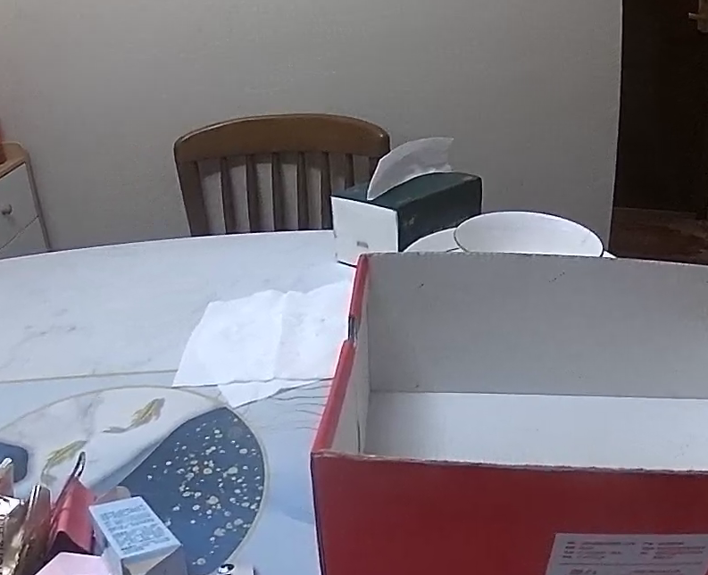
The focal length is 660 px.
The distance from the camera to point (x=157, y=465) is 0.42 meters.
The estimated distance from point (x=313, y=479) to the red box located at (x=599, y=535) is 0.12 meters.
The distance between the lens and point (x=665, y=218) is 2.95 meters.
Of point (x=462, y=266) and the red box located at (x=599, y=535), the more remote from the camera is point (x=462, y=266).
